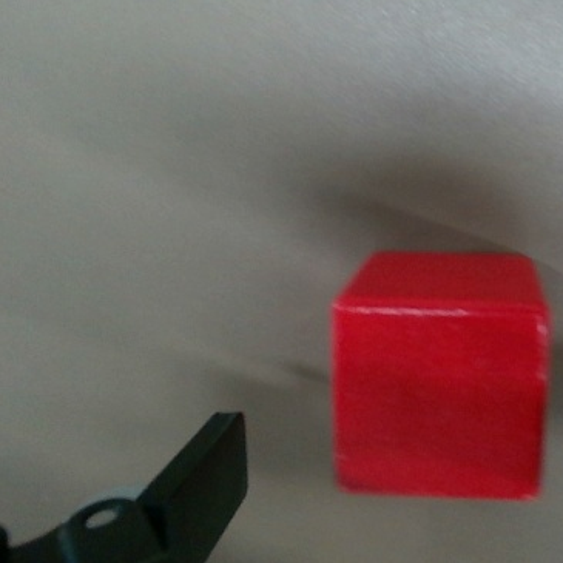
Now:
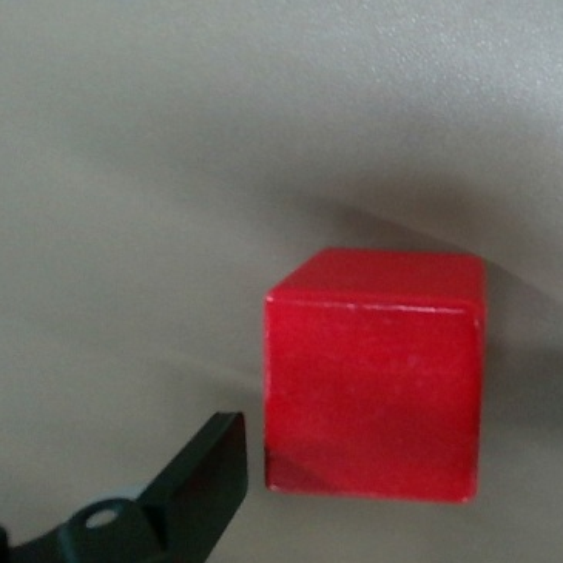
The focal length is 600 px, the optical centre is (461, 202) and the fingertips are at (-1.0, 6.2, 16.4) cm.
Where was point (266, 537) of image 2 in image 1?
[295, 531]
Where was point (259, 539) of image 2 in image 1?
[289, 532]
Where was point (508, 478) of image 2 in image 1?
[558, 474]
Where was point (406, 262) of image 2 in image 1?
[458, 264]
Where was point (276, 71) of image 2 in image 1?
[321, 75]
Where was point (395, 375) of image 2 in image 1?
[462, 378]
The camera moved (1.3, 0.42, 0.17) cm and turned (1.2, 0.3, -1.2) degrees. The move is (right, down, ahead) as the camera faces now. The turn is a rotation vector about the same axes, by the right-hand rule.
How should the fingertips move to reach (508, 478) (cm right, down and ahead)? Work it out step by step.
In image 1: (558, 474)
Lens distortion: small
Corrected for the turn = (558, 474) rotated by (-1.2, -0.3, 1.2) degrees = (550, 491)
Parallax in x = 550 - 508 = 42 px
Pixels from centre = 550 - 461 = 89 px
Depth = (focal length * move right - pixels from centre * move ahead) / parallax = (600 * 1.3 - 89 * 0.17) / 42 = (780 - 15.13) / 42 = 764.87 / 42 = 18.2 cm
Right of the camera = (x - centre x) * depth / focal length = (508 - 461) * 18.2 / 600 = 1.4 cm
Down from the camera = (y - centre y) * depth / focal length = (478 - 202) * 18.2 / 600 = 8.4 cm
Offset = (right, down, depth) - fingertips = (1.4, 8.4, 18.2) - (-1.0, 6.2, 16.4) = (2.4, 2.2, 1.8) cm
Between the fingers? no
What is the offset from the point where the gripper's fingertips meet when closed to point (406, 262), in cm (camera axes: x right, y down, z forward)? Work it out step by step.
In image 1: (458, 264)
Lens distortion: small
Corrected for the turn = (458, 264) rotated by (-1.2, -0.3, 1.2) degrees = (453, 277)
Parallax in x = 453 - 406 = 47 px
Pixels from centre = 453 - 461 = -8 px
Depth = (focal length * move right - pixels from centre * move ahead) / parallax = (600 * 1.3 - (-8) * 0.17) / 47 = (780 - (-1.36)) / 47 = 781.36 / 47 = 16.6 cm
Right of the camera = (x - centre x) * depth / focal length = (406 - 461) * 16.6 / 600 = -1.5 cm
Down from the camera = (y - centre y) * depth / focal length = (262 - 202) * 16.6 / 600 = 1.7 cm
Offset = (right, down, depth) - fingertips = (-1.5, 1.7, 16.6) - (-1.0, 6.2, 16.4) = (-0.5, -4.5, 0.2) cm
Between the fingers? no
